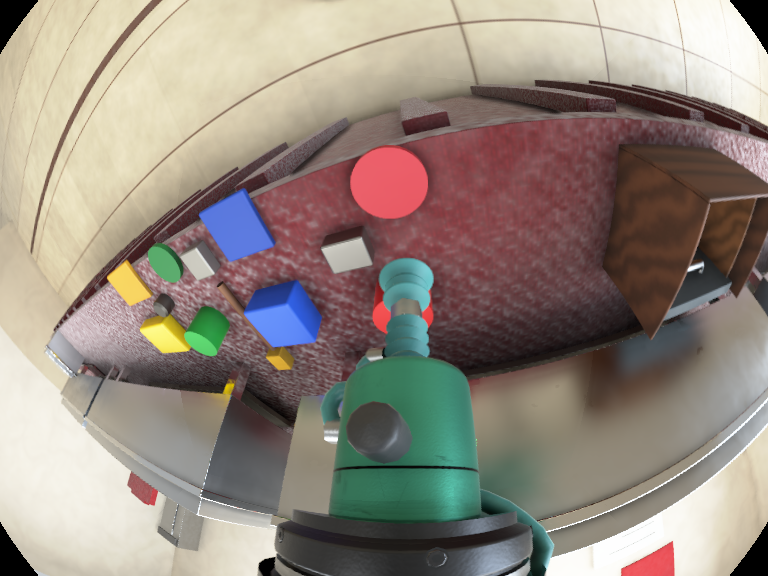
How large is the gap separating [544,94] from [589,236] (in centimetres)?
24.7

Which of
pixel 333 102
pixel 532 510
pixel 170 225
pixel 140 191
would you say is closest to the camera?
pixel 532 510

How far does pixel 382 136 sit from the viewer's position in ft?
1.36

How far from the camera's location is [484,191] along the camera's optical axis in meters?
0.26

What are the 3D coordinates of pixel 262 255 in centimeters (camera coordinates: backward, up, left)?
(-33.1, 4.3, 16.0)

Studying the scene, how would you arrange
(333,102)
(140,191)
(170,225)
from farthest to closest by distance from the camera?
(140,191) > (333,102) > (170,225)

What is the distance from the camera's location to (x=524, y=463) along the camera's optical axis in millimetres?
219

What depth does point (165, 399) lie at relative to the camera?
451 millimetres

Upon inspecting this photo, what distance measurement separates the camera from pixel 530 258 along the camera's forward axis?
31.2cm

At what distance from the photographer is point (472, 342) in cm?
43.0

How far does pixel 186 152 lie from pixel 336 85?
2.451ft

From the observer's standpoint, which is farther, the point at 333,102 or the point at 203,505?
the point at 333,102

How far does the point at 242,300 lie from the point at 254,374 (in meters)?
0.26

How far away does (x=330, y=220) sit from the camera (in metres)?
0.29

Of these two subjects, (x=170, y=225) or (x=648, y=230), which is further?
(x=170, y=225)

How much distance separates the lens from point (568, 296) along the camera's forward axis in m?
0.35

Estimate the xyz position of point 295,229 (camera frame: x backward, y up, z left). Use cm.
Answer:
(-30.4, 6.9, 10.5)

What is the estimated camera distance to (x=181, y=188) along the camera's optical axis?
1.01 meters

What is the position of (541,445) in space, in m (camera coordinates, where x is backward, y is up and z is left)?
(-0.226, -0.172, -0.172)

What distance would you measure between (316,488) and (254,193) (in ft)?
1.22

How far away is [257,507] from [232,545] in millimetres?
4323

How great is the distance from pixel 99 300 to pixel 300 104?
0.92m
